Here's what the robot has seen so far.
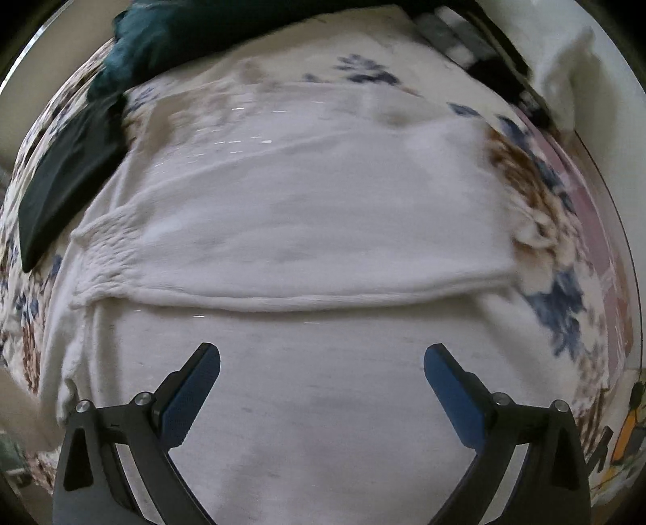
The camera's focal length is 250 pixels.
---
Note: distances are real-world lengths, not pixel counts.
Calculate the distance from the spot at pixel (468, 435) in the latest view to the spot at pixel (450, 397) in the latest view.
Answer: About 0.7 inches.
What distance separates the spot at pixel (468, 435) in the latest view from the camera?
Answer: About 2.4 inches.
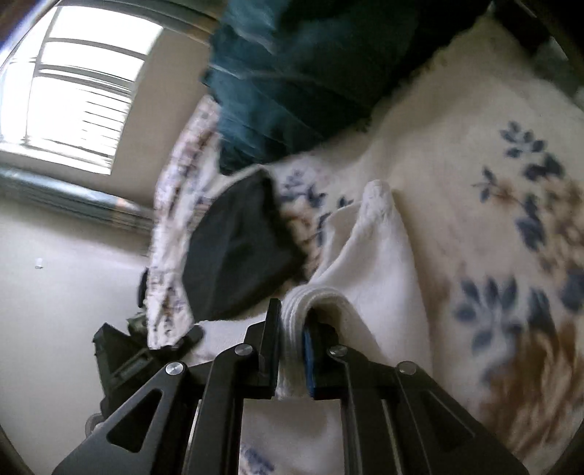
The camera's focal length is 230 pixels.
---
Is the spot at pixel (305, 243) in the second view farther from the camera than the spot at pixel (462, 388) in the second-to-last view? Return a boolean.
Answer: True
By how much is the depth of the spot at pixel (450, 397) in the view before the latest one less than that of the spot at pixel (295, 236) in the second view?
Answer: 9.2 inches.
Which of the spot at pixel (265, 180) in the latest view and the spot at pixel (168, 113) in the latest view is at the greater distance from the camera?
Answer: The spot at pixel (168, 113) in the latest view.
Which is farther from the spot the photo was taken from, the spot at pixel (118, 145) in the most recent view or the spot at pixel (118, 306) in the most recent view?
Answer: The spot at pixel (118, 306) in the most recent view.
